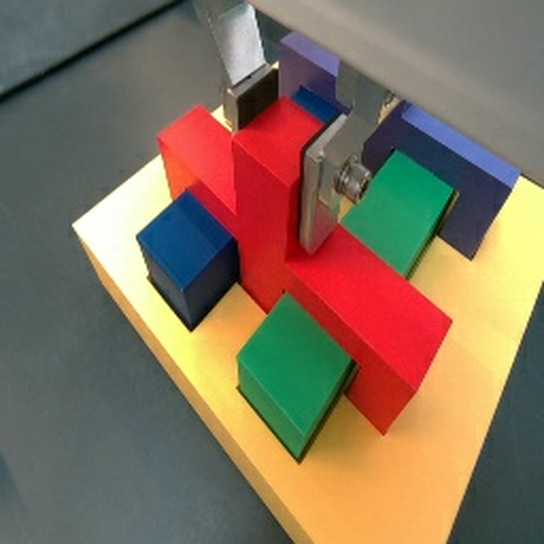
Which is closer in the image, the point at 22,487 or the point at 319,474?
the point at 319,474

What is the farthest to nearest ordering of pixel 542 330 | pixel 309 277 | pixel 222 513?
1. pixel 542 330
2. pixel 222 513
3. pixel 309 277

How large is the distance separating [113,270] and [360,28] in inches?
6.61

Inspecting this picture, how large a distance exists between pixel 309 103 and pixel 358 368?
5.44 inches

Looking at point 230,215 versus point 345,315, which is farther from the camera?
point 230,215

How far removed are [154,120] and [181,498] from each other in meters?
0.269

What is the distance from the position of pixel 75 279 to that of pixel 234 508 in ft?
0.567

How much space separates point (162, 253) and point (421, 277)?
0.143 m

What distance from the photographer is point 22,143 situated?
0.319m

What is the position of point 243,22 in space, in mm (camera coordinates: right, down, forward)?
(-8, -68, 119)

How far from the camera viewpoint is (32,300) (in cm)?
24.3

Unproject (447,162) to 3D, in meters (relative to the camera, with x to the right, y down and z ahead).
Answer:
(0.100, -0.045, 0.181)

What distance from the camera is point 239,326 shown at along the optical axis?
0.576ft

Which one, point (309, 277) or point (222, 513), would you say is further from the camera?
point (222, 513)

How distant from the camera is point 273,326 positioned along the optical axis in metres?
0.144

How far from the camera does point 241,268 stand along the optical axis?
0.583ft

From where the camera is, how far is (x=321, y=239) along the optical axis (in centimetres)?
13.5

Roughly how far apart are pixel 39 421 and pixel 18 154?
210 millimetres

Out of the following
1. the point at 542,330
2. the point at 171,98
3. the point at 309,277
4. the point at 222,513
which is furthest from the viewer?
the point at 171,98

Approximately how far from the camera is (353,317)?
12.8cm

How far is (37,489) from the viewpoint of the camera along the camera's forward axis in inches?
7.42

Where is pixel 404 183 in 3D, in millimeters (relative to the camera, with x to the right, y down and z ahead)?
(78, -37, 185)

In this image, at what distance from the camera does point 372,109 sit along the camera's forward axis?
0.321 feet
